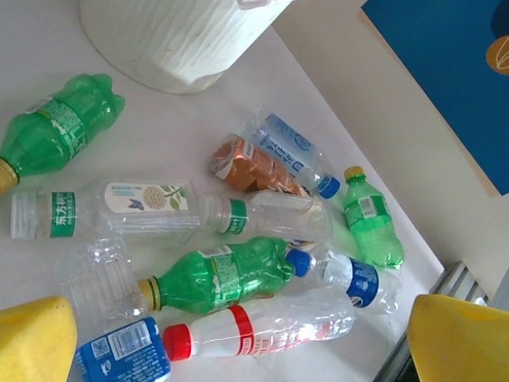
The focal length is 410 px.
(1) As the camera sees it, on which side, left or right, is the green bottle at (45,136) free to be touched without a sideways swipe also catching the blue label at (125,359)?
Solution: left
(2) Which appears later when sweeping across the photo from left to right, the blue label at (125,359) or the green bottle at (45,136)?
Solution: the blue label
